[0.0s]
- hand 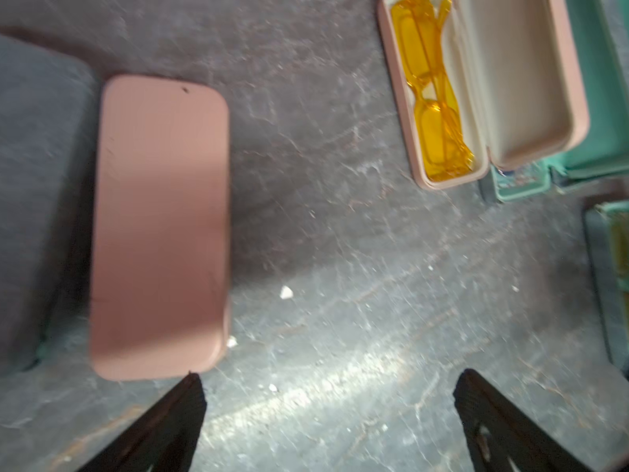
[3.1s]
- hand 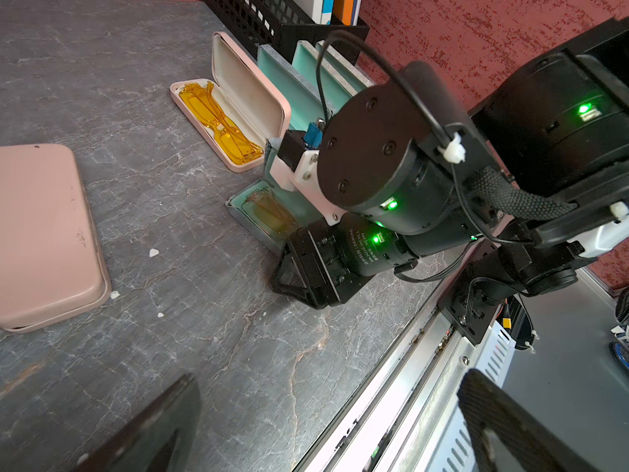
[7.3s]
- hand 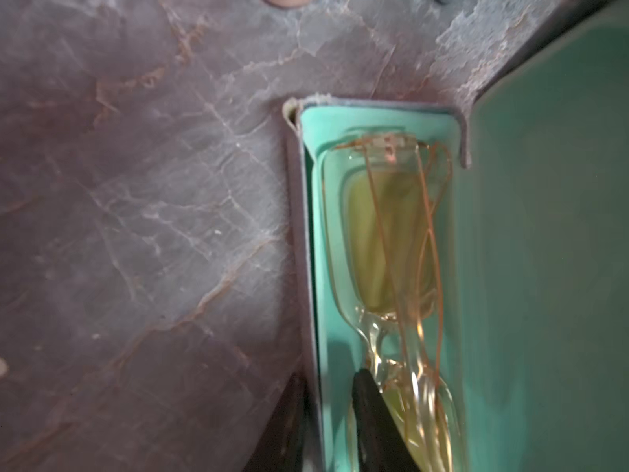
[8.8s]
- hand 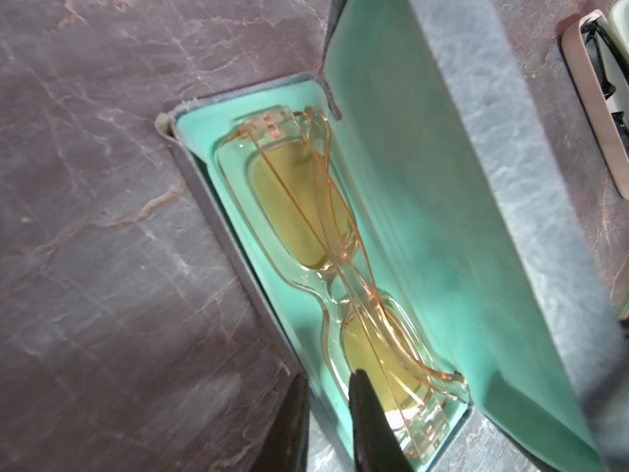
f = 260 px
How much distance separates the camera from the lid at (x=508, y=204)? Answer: 52 mm
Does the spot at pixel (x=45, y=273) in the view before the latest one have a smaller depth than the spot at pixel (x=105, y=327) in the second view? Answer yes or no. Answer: yes
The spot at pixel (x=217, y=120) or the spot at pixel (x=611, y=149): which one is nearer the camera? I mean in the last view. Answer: the spot at pixel (x=217, y=120)
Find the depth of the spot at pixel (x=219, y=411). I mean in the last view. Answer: 101 mm
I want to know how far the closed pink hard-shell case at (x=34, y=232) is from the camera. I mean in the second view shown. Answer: 235 mm
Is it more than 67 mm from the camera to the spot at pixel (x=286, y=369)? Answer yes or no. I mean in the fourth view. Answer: yes
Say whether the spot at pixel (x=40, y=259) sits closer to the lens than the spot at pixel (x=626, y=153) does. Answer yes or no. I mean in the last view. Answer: yes
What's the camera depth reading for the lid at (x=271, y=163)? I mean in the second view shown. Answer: 261 mm
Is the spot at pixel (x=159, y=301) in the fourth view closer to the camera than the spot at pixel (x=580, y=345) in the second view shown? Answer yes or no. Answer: yes
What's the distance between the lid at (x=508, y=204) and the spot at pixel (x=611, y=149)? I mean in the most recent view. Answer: 303 mm
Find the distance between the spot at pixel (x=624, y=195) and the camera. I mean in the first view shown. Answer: 288 mm
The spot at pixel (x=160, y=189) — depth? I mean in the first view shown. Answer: 159 mm
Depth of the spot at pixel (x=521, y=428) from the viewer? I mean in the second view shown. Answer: 65 mm
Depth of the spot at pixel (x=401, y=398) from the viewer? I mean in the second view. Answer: 290 mm
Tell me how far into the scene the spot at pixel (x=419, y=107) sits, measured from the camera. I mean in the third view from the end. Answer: 100 mm
